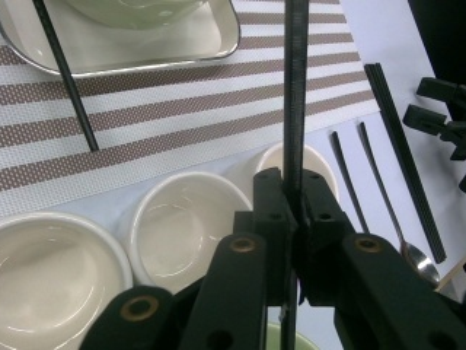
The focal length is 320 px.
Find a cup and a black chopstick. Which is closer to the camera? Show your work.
Cup: at (40, 270), depth ≈ 16.1 cm
Black chopstick: at (373, 69), depth ≈ 35.7 cm
Compare the depths: 16.1 < 35.7
Answer: cup
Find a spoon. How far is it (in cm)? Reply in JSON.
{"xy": [412, 251], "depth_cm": 32.5}
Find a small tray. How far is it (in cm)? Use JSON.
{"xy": [105, 50], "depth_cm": 20.2}
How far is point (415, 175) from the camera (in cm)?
36.0
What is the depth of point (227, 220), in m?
0.178
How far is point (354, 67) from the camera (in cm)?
34.5
